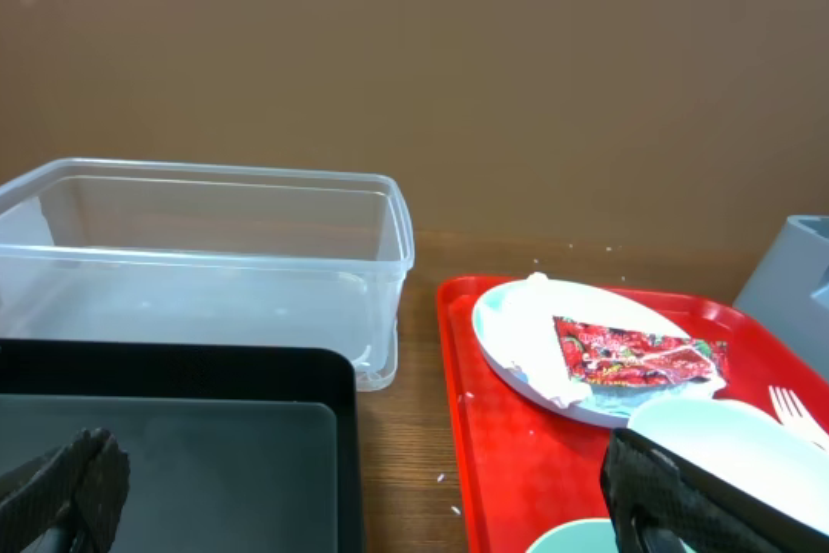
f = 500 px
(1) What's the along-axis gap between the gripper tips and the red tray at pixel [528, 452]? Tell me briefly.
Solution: Estimated 16.7 cm.
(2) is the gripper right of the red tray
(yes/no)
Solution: no
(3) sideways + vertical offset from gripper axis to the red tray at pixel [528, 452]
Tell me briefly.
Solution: Shift 10.6 cm right and 16.9 cm down.
